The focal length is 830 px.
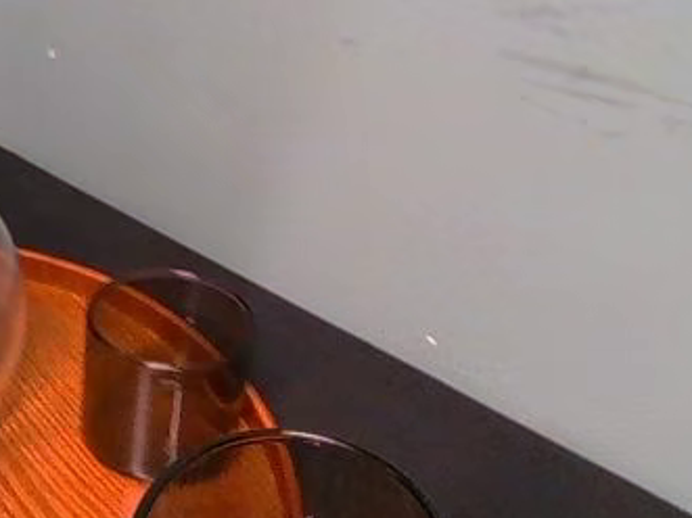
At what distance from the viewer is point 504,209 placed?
0.389 meters

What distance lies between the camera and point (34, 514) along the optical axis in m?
0.286

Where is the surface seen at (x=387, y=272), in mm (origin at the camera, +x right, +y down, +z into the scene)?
(21, 7, 432)

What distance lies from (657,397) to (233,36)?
0.275 m

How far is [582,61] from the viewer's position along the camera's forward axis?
354 millimetres

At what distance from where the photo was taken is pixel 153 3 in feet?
1.513

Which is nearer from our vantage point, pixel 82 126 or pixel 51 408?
pixel 51 408

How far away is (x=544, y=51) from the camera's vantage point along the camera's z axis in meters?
0.360

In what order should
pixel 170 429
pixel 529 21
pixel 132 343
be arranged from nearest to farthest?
1. pixel 170 429
2. pixel 132 343
3. pixel 529 21

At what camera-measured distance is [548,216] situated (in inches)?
14.96

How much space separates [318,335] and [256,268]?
0.066 meters

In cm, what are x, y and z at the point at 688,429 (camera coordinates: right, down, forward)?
(15.0, 7.5, 37.4)

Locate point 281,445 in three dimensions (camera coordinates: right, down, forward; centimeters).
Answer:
(-1.5, 4.3, 18.7)

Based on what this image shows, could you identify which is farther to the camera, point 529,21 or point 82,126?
point 82,126

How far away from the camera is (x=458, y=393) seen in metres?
0.416

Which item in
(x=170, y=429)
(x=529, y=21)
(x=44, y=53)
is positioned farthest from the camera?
(x=44, y=53)

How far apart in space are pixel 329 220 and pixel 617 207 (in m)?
0.147

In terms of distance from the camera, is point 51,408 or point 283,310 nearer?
point 51,408

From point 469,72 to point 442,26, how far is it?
24 millimetres

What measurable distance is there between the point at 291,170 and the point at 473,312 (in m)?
0.122

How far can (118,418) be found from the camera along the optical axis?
0.992ft

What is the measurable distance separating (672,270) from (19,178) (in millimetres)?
394

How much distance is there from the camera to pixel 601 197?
1.199 feet
